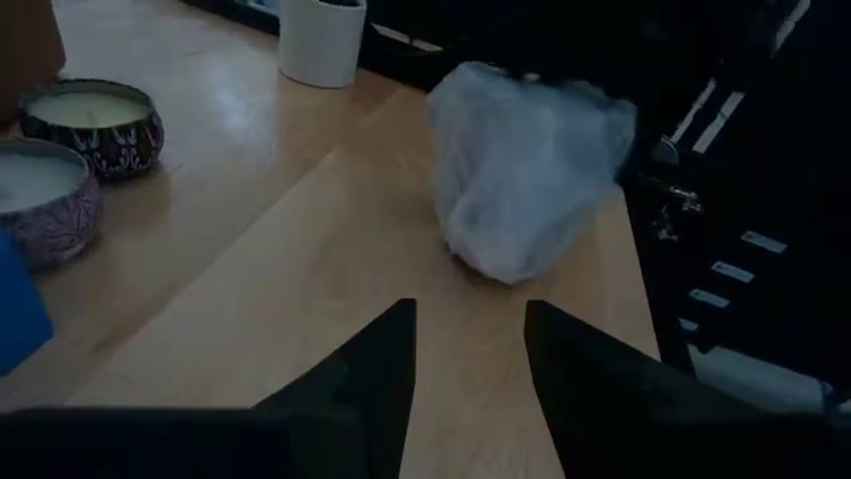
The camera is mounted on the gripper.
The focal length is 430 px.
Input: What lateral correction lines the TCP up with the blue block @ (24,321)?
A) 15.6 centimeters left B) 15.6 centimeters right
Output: A) 15.6 centimeters left
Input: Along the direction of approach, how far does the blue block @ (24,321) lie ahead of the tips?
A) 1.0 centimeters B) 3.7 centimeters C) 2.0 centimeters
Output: B) 3.7 centimeters
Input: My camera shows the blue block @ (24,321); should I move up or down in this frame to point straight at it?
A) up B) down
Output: B) down
